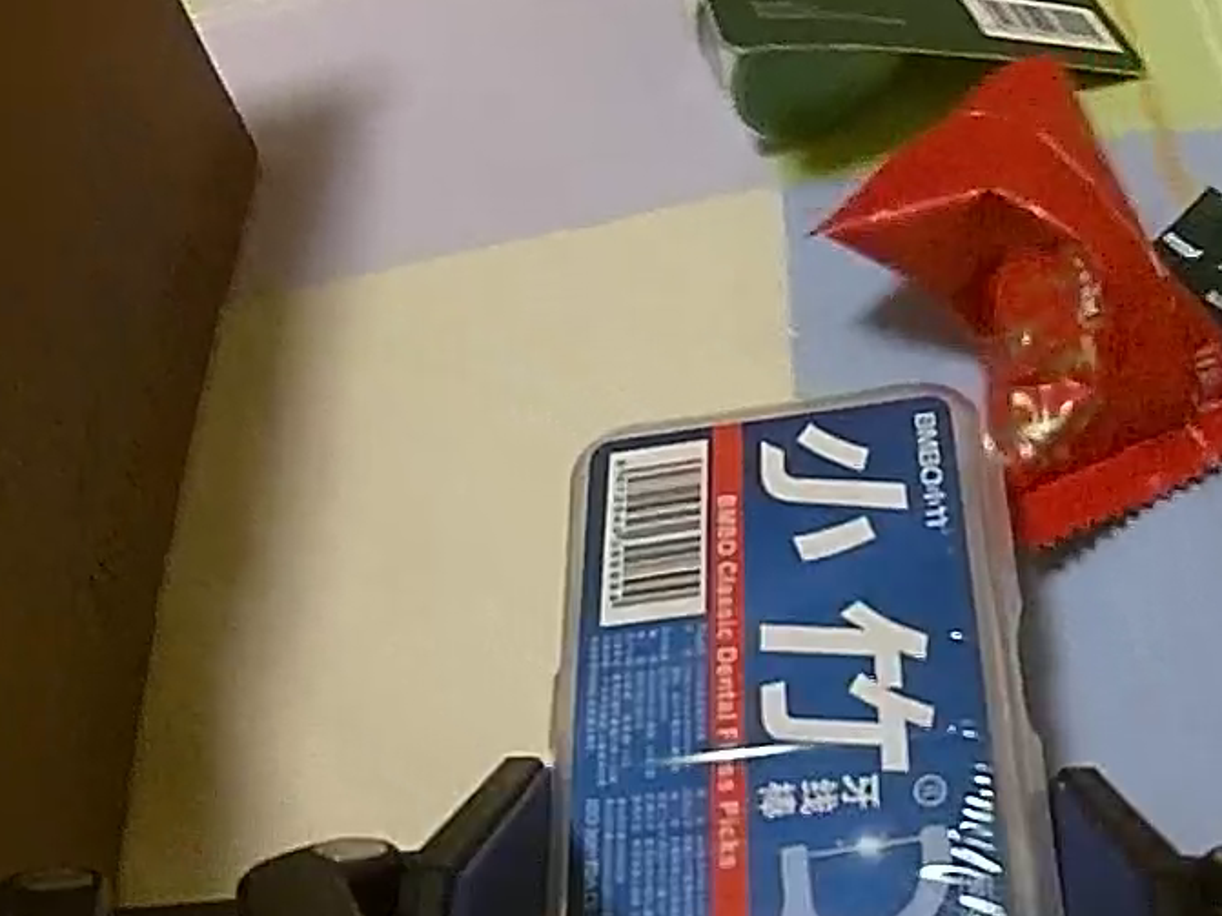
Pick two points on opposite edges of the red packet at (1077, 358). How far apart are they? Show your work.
True span: about 6.5 cm
Opposite edges: (927, 130), (1165, 492)
Apparent span = sqrt((1165 - 927)^2 + (492 - 130)^2) = 433 px
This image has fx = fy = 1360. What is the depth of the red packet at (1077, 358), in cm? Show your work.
Distance = focal length * true span / apparent span = 1360 * 6.5 / 433 = 20.4 cm
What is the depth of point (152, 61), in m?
0.220
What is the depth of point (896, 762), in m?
0.141
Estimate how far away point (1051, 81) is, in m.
0.204
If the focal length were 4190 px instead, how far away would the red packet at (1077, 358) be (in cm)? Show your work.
Distance = focal length * true span / apparent span = 4190 * 6.5 / 433 = 62.9 cm
